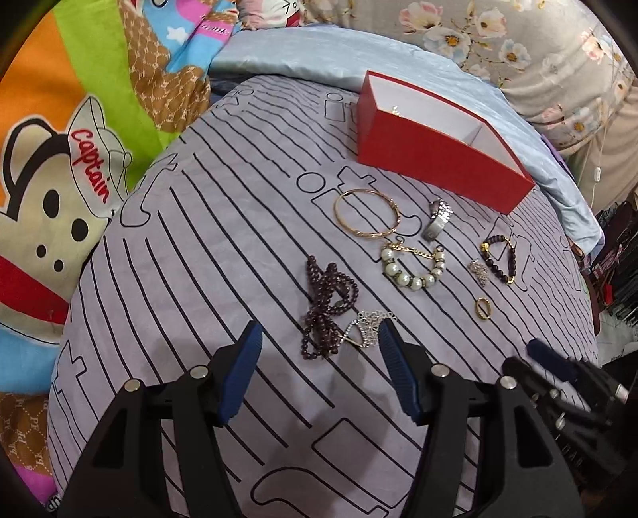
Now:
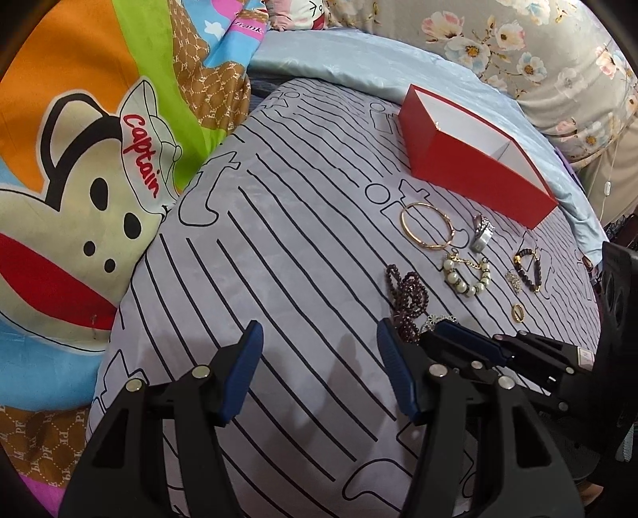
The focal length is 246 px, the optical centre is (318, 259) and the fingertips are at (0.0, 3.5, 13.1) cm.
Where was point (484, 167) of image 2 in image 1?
[445, 149]
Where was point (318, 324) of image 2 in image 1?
[225, 318]
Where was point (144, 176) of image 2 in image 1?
[94, 184]
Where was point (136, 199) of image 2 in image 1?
[86, 205]
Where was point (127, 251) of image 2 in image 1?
[73, 252]
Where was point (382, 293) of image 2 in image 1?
[301, 287]
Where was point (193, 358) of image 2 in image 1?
[118, 349]
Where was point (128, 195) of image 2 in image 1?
[78, 202]
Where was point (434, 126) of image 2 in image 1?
[376, 107]
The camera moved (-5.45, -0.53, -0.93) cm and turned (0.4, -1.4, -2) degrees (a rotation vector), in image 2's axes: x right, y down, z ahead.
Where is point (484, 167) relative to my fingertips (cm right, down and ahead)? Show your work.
In image 1: (445, 149)
Lens distortion: too large to triangulate
Depth by eye ≈ 21.1 cm
Right of the camera ≈ 18.3 cm
Down from the camera ≈ -10.1 cm
From the fingertips = (right, down, depth) - fingertips = (18.3, -10.1, 21.1) - (0.0, 3.5, 13.1) = (18.3, -13.6, 8.0) cm
If I closed now, would that point be between the fingertips? no
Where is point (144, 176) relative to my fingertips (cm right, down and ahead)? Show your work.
In image 1: (94, 184)
Lens distortion: too large to triangulate
Depth by eye ≈ 16.2 cm
Right of the camera ≈ -14.9 cm
Down from the camera ≈ -7.1 cm
From the fingertips = (right, down, depth) - fingertips = (-14.9, -7.1, 16.2) - (0.0, 3.5, 13.1) = (-14.9, -10.6, 3.1) cm
If I closed now, would that point be between the fingertips? no
